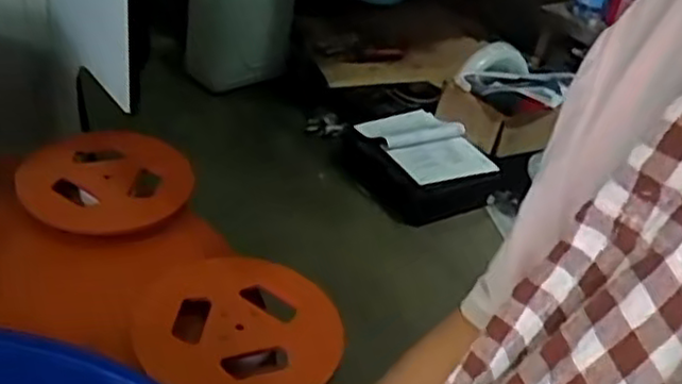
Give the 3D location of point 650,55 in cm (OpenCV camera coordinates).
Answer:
(9.9, -4.3, 24.2)

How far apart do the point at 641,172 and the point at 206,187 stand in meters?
1.689

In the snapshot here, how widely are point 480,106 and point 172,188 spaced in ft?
3.605

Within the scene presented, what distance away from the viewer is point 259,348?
93.9cm

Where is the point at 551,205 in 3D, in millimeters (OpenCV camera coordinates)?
(79, 5, 282)

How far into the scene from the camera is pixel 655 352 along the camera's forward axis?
0.174m

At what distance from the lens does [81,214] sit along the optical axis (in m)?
1.074

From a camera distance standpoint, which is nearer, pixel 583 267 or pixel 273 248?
pixel 583 267

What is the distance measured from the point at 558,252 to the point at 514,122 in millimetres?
1844

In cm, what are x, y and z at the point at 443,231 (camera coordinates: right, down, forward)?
(26.7, 10.3, 195.1)

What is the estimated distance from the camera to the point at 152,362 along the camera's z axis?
0.872 meters

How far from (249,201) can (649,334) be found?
5.626ft

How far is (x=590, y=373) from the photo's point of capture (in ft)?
0.594

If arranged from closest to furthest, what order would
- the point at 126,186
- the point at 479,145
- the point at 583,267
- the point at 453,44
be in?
the point at 583,267 < the point at 126,186 < the point at 479,145 < the point at 453,44

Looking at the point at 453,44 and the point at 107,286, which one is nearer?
the point at 107,286

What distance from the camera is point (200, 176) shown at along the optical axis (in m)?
1.870

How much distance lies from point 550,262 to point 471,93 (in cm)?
188.3

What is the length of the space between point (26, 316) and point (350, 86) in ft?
4.592

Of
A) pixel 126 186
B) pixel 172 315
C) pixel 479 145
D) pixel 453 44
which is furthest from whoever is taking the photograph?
pixel 453 44

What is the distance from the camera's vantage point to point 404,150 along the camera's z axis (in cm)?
201.7

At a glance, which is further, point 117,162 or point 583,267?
point 117,162

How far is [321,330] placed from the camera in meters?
0.977

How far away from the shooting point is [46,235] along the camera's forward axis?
102.2 centimetres
